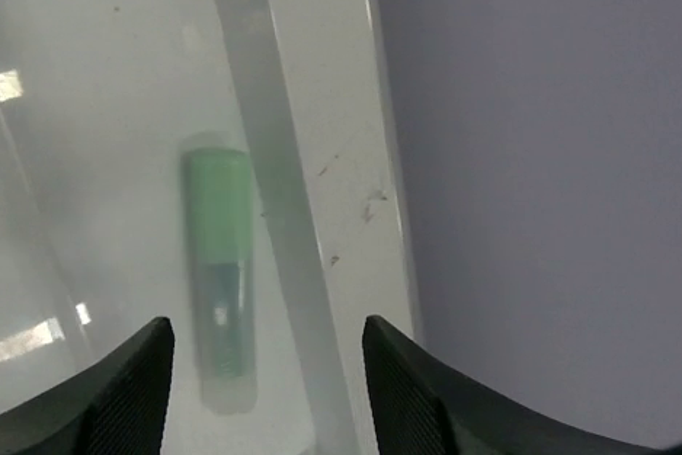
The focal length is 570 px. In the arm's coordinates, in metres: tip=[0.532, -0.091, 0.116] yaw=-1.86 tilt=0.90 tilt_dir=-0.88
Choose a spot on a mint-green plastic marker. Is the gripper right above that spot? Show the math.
Mint-green plastic marker: at (220, 281)
Going straight down, the gripper lands at: (129, 257)
Error right in the picture ~ 0.038 m
Error up in the picture ~ -0.014 m
Picture right, in the arm's axes = (cos(yaw), sin(yaw)) = (cos(-1.86), sin(-1.86)) = (-0.285, -0.958)
Picture up, in the arm's axes = (-sin(yaw), cos(yaw)) = (0.958, -0.285)
Move = error right * picture right + error up * picture up = 0.038 * (-0.285, -0.958) + (-0.014) * (0.958, -0.285) = (-0.024, -0.032) m
Target = tip + move = (0.532, -0.091) + (-0.024, -0.032) = (0.508, -0.123) m
Length of the move = sqrt((-0.024)**2 + (-0.032)**2) = 0.040 m
Lined up (within 0.02 m)? 0.040 >= 0.02, so no
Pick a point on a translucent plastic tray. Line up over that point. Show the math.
Translucent plastic tray: at (284, 179)
Going straight down, the gripper lands at: (129, 257)
Error right in the picture ~ 0.062 m
Error up in the picture ~ 0.029 m
Picture right, in the arm's axes = (cos(yaw), sin(yaw)) = (cos(-1.86), sin(-1.86)) = (-0.285, -0.958)
Picture up, in the arm's axes = (-sin(yaw), cos(yaw)) = (0.958, -0.285)
Move = error right * picture right + error up * picture up = 0.062 * (-0.285, -0.958) + 0.029 * (0.958, -0.285) = (0.010, -0.068) m
Target = tip + move = (0.532, -0.091) + (0.010, -0.068) = (0.542, -0.159) m
Length of the move = sqrt(0.010**2 + (-0.068)**2) = 0.069 m
Lined up before the move (within 0.02 m)? 0.069 >= 0.02, so no
